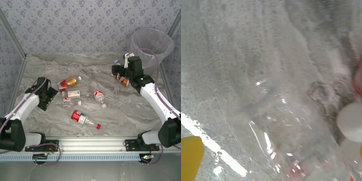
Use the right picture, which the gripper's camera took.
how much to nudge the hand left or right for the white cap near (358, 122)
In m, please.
0.078 m to the right, approximately.
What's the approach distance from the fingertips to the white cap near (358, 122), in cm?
About 5.6 cm.
